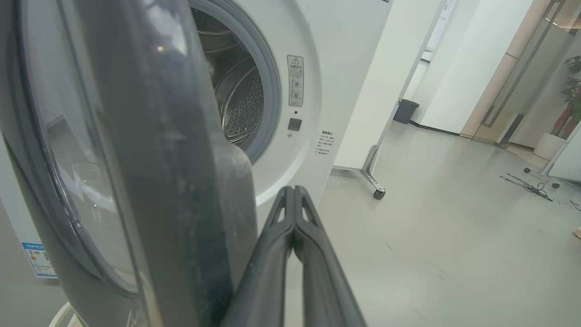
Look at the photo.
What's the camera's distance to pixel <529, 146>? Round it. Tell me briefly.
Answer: From the viewpoint of this photo, pixel <529, 146> is 331 cm away.
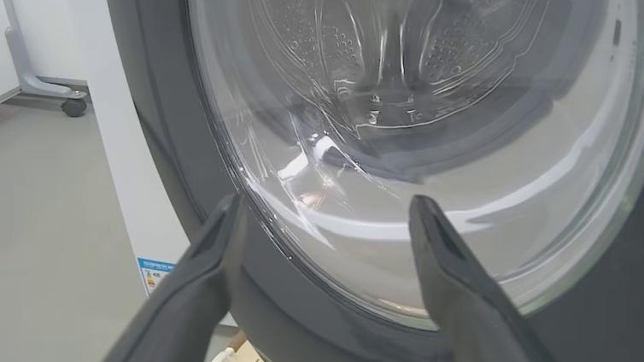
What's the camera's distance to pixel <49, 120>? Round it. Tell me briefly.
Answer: From the viewpoint of this photo, pixel <49, 120> is 108 cm away.
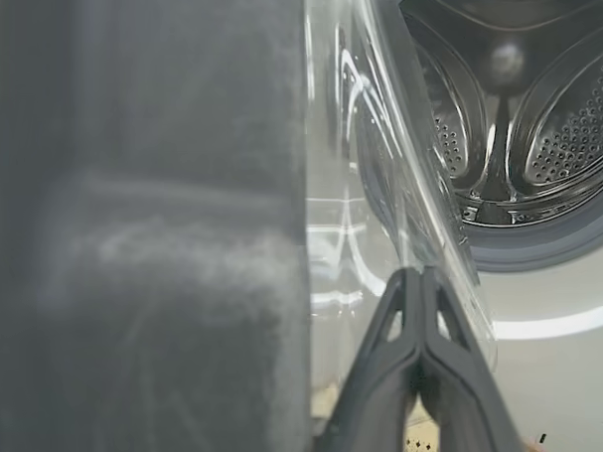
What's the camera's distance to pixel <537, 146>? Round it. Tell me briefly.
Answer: From the viewpoint of this photo, pixel <537, 146> is 68 cm away.
